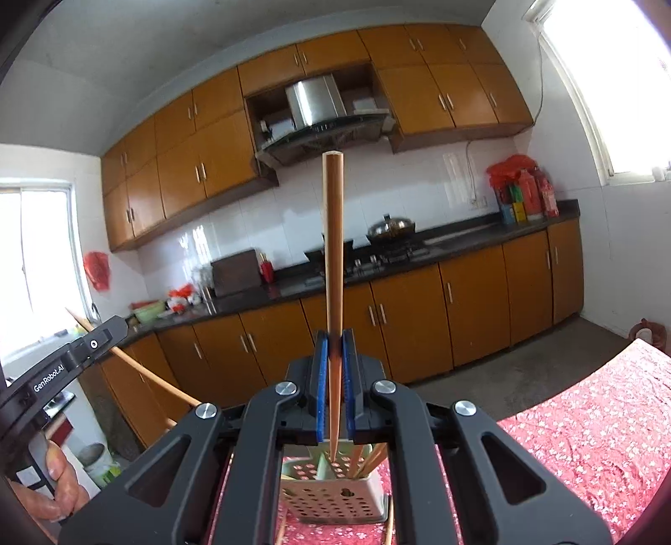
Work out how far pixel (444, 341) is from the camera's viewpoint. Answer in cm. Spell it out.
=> one hundred thirty-five centimetres
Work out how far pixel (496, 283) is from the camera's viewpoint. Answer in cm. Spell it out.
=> one hundred twenty-seven centimetres
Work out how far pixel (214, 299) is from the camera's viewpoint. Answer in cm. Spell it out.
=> one hundred eighty-seven centimetres
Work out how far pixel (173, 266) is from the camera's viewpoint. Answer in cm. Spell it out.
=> two hundred four centimetres
